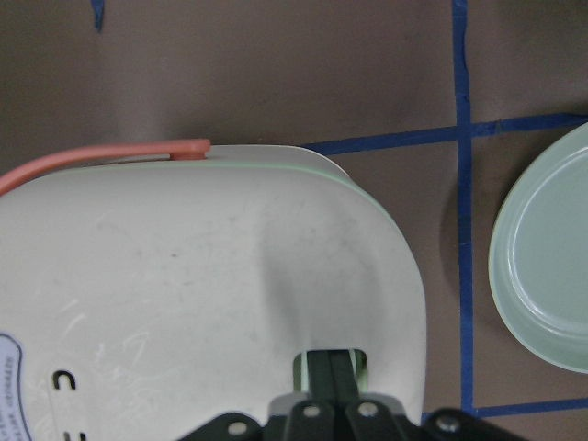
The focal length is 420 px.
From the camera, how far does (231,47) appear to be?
292mm

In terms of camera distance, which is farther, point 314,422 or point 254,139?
point 254,139

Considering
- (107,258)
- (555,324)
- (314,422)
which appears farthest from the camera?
(555,324)

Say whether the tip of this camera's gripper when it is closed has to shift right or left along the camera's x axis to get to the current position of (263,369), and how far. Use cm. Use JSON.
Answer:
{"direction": "left", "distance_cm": 2.3}

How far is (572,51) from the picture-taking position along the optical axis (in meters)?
0.29

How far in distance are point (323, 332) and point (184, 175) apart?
7.2 cm

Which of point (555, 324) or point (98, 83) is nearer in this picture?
point (98, 83)

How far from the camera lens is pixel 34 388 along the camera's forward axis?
0.15m

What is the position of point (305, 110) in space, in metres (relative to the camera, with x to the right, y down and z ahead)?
(0.004, -0.076, 0.302)

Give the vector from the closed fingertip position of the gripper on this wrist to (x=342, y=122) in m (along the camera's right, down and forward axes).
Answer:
(0.020, -0.128, 0.144)

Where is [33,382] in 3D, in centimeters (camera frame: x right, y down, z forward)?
(-9.4, 5.8, 14.9)

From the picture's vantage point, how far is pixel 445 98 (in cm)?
29.9

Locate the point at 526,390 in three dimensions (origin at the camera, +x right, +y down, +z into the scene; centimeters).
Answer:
(19.3, 14.7, 35.9)

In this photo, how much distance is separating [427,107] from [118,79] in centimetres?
21.9

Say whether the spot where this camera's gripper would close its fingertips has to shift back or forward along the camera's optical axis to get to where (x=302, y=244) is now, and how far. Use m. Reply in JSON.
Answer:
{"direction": "back", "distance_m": 0.020}

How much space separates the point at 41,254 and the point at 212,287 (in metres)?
0.06

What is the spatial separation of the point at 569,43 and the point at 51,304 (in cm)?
33.9

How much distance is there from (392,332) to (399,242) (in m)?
0.03

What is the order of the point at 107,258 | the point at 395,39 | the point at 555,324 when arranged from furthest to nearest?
the point at 555,324 > the point at 395,39 > the point at 107,258

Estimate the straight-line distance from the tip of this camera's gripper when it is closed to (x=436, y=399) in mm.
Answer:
246

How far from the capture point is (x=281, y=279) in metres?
0.14

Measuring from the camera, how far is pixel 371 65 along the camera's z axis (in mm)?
294

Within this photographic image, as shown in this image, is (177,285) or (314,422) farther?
(177,285)

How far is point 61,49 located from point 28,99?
0.04m

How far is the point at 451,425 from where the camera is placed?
104mm

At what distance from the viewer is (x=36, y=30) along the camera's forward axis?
28.9 cm

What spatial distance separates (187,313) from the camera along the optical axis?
0.468ft
